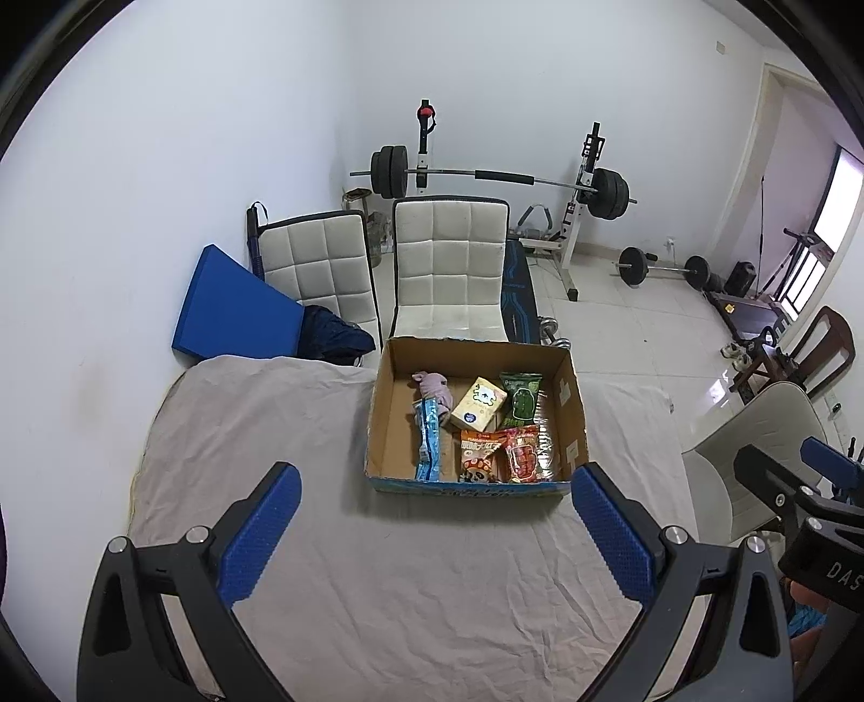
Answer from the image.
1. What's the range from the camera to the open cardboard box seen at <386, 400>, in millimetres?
633 mm
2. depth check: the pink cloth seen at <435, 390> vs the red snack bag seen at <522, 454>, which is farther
the pink cloth
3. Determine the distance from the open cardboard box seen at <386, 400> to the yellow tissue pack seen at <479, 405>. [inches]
7.1 in
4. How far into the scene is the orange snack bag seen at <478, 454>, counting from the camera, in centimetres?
56.2 cm
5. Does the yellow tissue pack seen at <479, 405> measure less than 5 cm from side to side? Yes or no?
no
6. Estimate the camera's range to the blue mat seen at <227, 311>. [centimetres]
82.6 cm
